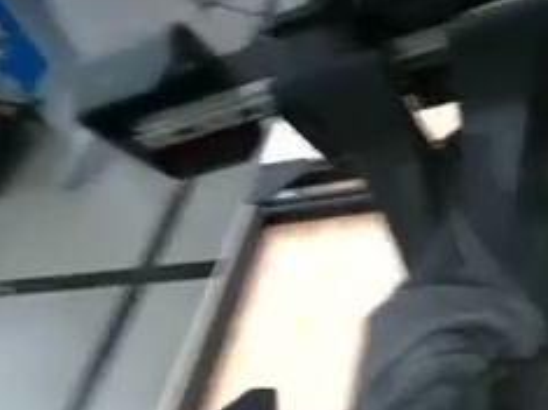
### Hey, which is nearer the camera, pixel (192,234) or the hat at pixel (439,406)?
The hat at pixel (439,406).

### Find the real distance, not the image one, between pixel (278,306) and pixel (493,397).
0.57 m.

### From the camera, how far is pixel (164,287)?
2.34 m.

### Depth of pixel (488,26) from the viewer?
0.16 m.

